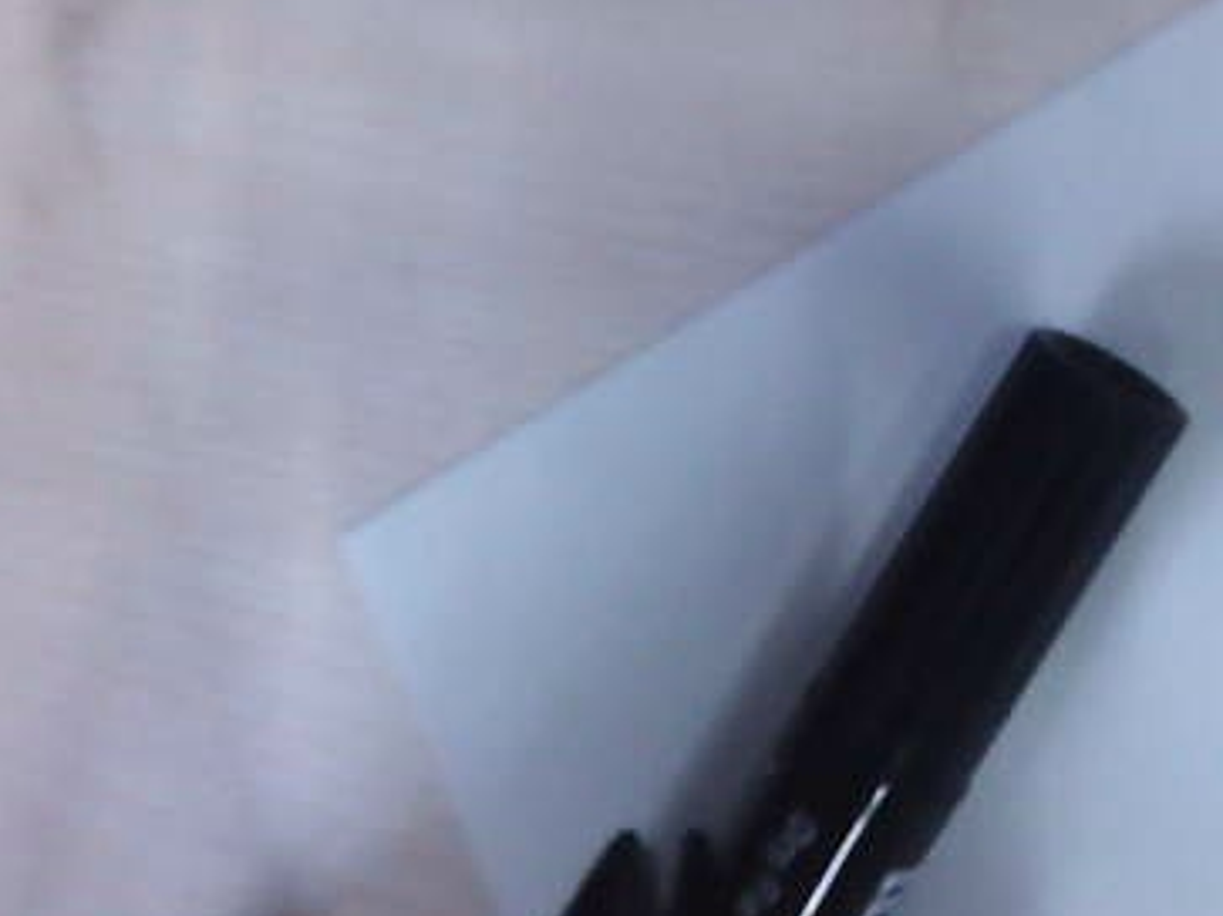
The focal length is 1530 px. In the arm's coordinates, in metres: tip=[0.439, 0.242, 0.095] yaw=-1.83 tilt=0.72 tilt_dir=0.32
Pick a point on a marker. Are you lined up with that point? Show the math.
Marker: pixel (971, 621)
Where the gripper would land if lowered straight down: (900, 720)
Gap right in the picture ≈ 0.006 m
Gap up in the picture ≈ 0.009 m
Picture right, in the arm's axes = (cos(yaw), sin(yaw)) = (cos(-1.83), sin(-1.83)) = (-0.256, -0.967)
Picture up, in the arm's axes = (-sin(yaw), cos(yaw)) = (0.967, -0.256)
Move = gap right × picture right + gap up × picture up = 0.006 × (-0.256, -0.967) + 0.009 × (0.967, -0.256) = (0.007, -0.008) m
Goal = tip + move = (0.439, 0.242) + (0.007, -0.008) = (0.446, 0.234) m
Length of the move = √(0.007² + (-0.008)²) = 0.011 m
Lined up (within 0.02 m)? 0.011 < 0.02, so yes
